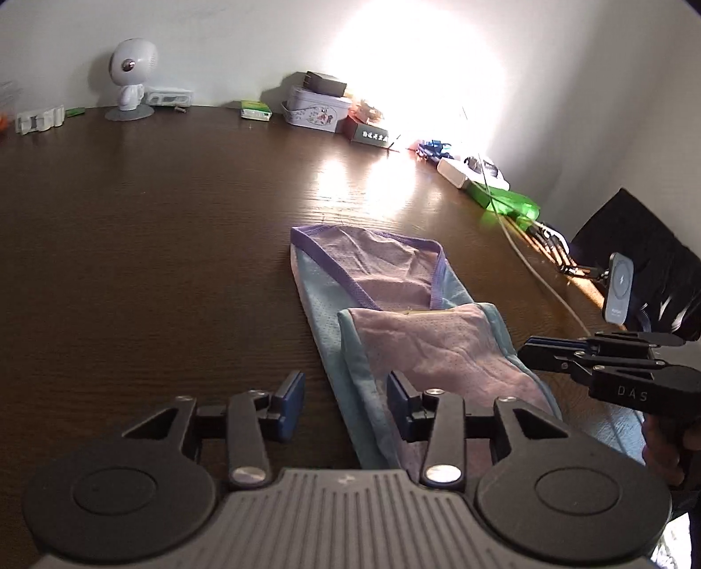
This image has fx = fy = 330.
Need depth of the spot at (342, 295) from the camera. Give it in inches. Roughly is fine. Answer: 10 inches
Estimate the distance that separates the dark wooden table at pixel (149, 262) and the garment at pixel (392, 315). Give it in inches. Roughly is fine. Answer: 7 inches
Estimate how far from the lens the garment at pixel (392, 315) is. Give it in inches. Roughly is fine. Answer: 8 inches
Depth check: is the spot at (439, 290) in front of the dark wooden table at pixel (149, 262) from the camera's point of view? Answer: Nope
